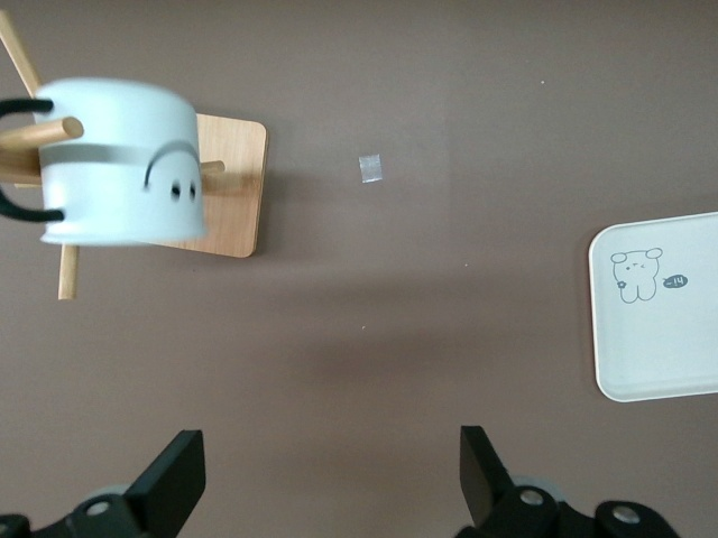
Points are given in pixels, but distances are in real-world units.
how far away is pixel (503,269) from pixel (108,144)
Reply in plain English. Measured point to point, pixel (108,144) and pixel (503,269) are 42.4 centimeters apart.
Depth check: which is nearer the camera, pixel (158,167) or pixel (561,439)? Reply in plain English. Of pixel (561,439) and pixel (158,167), the one nearer the lens is pixel (158,167).
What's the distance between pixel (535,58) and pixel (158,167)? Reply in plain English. Pixel (535,58) and pixel (158,167) sit about 43.0 centimeters from each other.
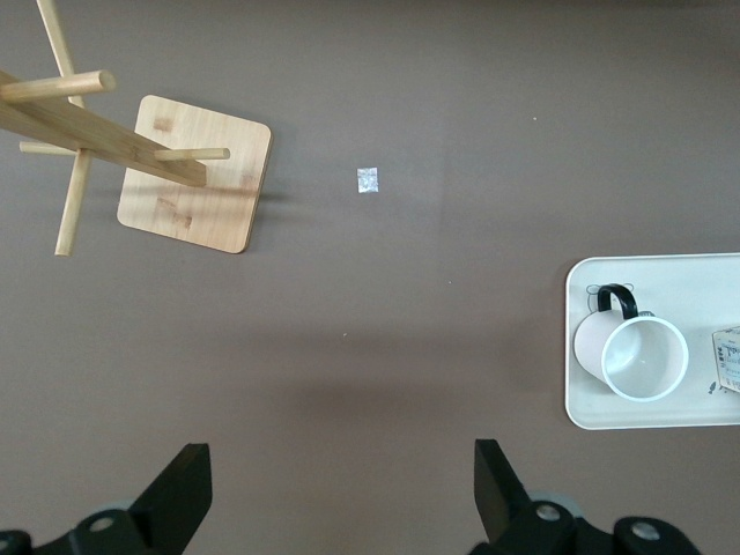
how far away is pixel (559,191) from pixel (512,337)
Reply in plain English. Measured point to point, pixel (512,337) and pixel (559,191) are 18.9 centimeters apart.
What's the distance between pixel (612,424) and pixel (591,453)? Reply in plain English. Pixel (612,424) and pixel (591,453) sit about 4.6 centimeters from each other.
